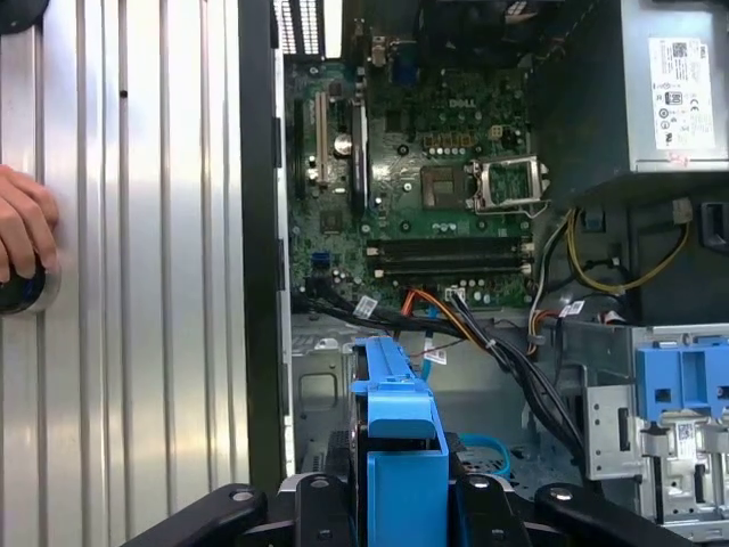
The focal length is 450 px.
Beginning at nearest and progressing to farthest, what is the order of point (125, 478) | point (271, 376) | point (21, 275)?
point (271, 376) → point (21, 275) → point (125, 478)

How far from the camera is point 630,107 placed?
0.307 meters

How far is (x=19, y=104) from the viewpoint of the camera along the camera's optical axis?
1.438ft

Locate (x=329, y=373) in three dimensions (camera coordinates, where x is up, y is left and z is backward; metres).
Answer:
(-0.091, 0.032, -0.442)

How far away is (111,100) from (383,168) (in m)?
0.279

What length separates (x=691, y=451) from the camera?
0.975 feet

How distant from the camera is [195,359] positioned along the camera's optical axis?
437mm

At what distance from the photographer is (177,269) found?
1.442 ft

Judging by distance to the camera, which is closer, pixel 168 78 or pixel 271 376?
pixel 271 376

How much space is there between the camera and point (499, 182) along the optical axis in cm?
44.4

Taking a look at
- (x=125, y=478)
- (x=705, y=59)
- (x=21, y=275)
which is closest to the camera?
(x=705, y=59)

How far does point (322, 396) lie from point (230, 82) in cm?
32.6

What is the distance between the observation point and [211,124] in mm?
448

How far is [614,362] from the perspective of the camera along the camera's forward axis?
0.318 m

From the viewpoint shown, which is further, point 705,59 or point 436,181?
point 436,181

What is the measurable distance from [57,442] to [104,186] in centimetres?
25.0

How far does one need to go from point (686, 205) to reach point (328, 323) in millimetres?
325

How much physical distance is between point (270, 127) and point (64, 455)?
1.232ft

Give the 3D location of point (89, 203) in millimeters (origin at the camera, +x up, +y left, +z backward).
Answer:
(75, 267, -438)

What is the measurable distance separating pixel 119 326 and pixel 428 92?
37.8cm

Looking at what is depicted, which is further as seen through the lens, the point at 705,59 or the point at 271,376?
the point at 705,59

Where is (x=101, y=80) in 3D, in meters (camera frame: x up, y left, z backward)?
(0.199, 0.260, -0.445)

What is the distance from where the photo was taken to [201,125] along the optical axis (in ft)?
1.469
